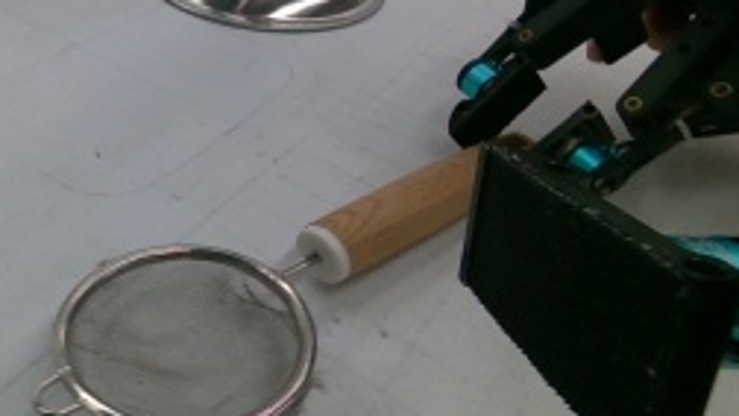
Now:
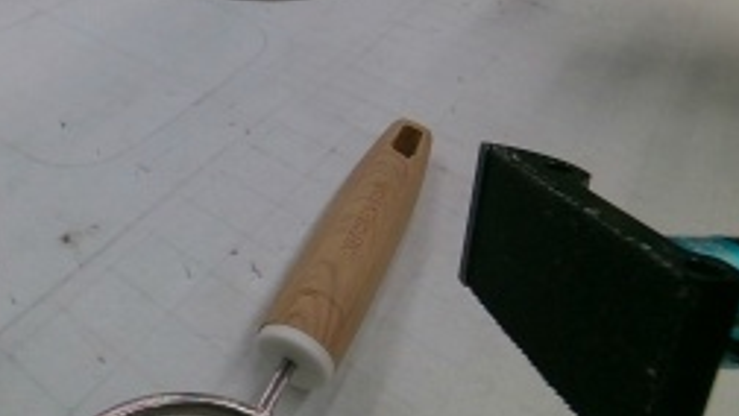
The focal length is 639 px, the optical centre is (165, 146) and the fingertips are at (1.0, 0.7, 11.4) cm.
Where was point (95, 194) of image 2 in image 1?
[130, 222]
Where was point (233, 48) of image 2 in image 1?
[260, 80]
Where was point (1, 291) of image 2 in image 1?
[42, 314]
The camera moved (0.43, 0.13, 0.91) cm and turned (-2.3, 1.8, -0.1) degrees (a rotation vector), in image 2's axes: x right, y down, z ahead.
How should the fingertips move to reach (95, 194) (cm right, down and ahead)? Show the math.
Match in image 1: (130, 222)
Lens distortion: small
Corrected for the turn = (130, 222) rotated by (2.3, -1.8, 0.1) degrees = (110, 196)
Parallax in x = 110 − 95 = 15 px
Pixels from centre = 110 − 165 = -55 px
Depth = (focal length × move right − pixels from centre × move ahead) / parallax = (639 × 0.43 − (-55) × 0.91) / 15 = (274.77 − (-50.05)) / 15 = 324.82 / 15 = 21.7 cm
Right of the camera = (x − centre x) × depth / focal length = (95 − 165) × 21.7 / 639 = -2.4 cm
Down from the camera = (y − centre y) × depth / focal length = (194 − 146) × 21.7 / 639 = 1.6 cm
From the fingertips = (right, down, depth) − fingertips = (-2.4, 1.6, 21.7) − (1.0, 0.7, 11.4) = (-3.4, 0.9, 10.3) cm
Would closing now pinch that exact spot? no
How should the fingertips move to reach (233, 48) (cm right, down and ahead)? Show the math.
Match in image 1: (260, 80)
Lens distortion: small
Corrected for the turn = (260, 80) rotated by (2.3, -1.8, 0.1) degrees = (240, 54)
Parallax in x = 240 − 233 = 7 px, too small to triangulate
Estimated depth ≈ 29.7 cm
Right of the camera = (x − centre x) × depth / focal length = (233 − 165) × 29.7 / 639 = 3.2 cm
Down from the camera = (y − centre y) × depth / focal length = (48 − 146) × 29.7 / 639 = -4.6 cm
From the fingertips = (right, down, depth) − fingertips = (3.2, -4.6, 29.7) − (1.0, 0.7, 11.4) = (2.2, -5.3, 18.3) cm
Would closing now pinch that exact spot? no
